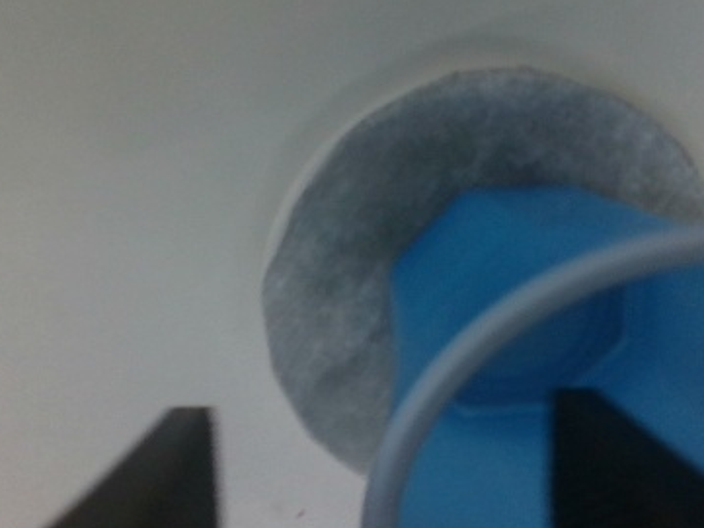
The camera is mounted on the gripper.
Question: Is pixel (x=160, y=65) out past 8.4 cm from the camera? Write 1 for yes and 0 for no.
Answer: 1

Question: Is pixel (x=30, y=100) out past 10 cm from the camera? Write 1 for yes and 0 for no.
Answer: 1

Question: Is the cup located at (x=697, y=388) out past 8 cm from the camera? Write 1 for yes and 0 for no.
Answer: 1

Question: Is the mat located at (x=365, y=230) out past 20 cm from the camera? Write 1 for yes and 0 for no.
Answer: 0

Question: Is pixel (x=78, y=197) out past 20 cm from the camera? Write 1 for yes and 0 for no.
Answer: 0

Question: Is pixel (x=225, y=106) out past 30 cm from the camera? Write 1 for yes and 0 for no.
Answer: 0

